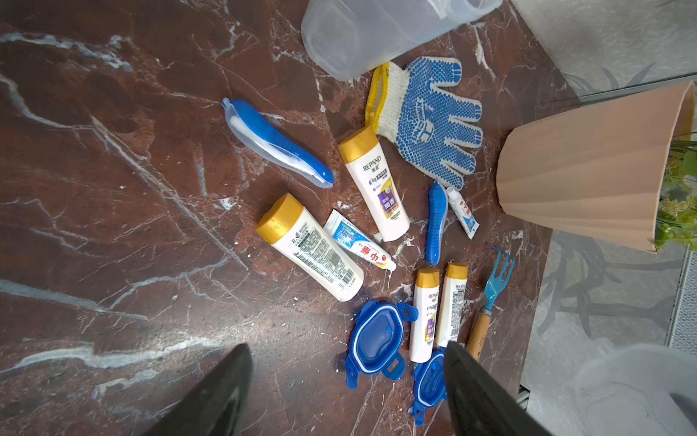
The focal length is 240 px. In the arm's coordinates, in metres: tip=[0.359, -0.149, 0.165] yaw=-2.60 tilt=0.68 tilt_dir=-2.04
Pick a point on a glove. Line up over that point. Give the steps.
Glove: pixel (419, 115)
Where the gripper would land: (252, 258)
Gap right in the picture ≈ 0.197 m
Gap up in the picture ≈ 0.138 m
Picture right, in the arm's axes = (cos(yaw), sin(yaw)) = (cos(-2.60), sin(-2.60)) = (-0.857, -0.516)
Picture up, in the arm's axes = (-sin(yaw), cos(yaw)) = (0.516, -0.857)
Move = gap right × picture right + gap up × picture up = 0.197 × (-0.857, -0.516) + 0.138 × (0.516, -0.857) = (-0.098, -0.220) m
New position = tip + move = (0.359, -0.149) + (-0.098, -0.220) = (0.261, -0.369) m
Length of the move = √((-0.098)² + (-0.220)²) = 0.241 m
Already lined up (within 0.02 m)? 0.241 ≥ 0.02, so no
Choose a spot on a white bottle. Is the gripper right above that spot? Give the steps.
White bottle: pixel (361, 150)
Where the gripper would land: (252, 258)
Gap right in the picture ≈ 0.102 m
Gap up in the picture ≈ 0.092 m
Picture right, in the arm's axes = (cos(yaw), sin(yaw)) = (cos(-2.60), sin(-2.60)) = (-0.857, -0.516)
Picture up, in the arm's axes = (-sin(yaw), cos(yaw)) = (0.516, -0.857)
Move = gap right × picture right + gap up × picture up = 0.102 × (-0.857, -0.516) + 0.092 × (0.516, -0.857) = (-0.040, -0.131) m
New position = tip + move = (0.359, -0.149) + (-0.040, -0.131) = (0.319, -0.280) m
Length of the move = √((-0.040)² + (-0.131)²) = 0.137 m
Lined up (within 0.02 m)? 0.137 ≥ 0.02, so no
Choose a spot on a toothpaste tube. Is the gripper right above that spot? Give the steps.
Toothpaste tube: pixel (339, 227)
Where the gripper would land: (252, 258)
Gap right in the picture ≈ 0.089 m
Gap up in the picture ≈ 0.019 m
Picture right, in the arm's axes = (cos(yaw), sin(yaw)) = (cos(-2.60), sin(-2.60)) = (-0.857, -0.516)
Picture up, in the arm's axes = (-sin(yaw), cos(yaw)) = (0.516, -0.857)
Move = gap right × picture right + gap up × picture up = 0.089 × (-0.857, -0.516) + 0.019 × (0.516, -0.857) = (-0.066, -0.062) m
New position = tip + move = (0.359, -0.149) + (-0.066, -0.062) = (0.293, -0.211) m
Length of the move = √((-0.066)² + (-0.062)²) = 0.091 m
Lined up (within 0.02 m)? 0.091 ≥ 0.02, so no
